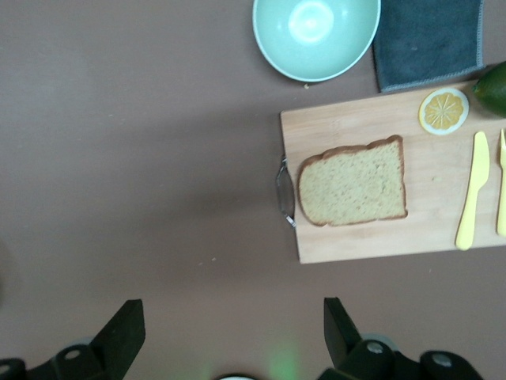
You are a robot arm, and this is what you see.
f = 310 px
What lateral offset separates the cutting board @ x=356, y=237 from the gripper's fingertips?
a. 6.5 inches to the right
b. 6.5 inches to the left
a. 6.5 inches to the right
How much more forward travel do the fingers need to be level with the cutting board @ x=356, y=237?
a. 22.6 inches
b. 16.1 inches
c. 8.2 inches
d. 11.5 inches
d. 11.5 inches
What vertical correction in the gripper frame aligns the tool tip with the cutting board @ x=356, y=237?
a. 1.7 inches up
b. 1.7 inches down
b. 1.7 inches down
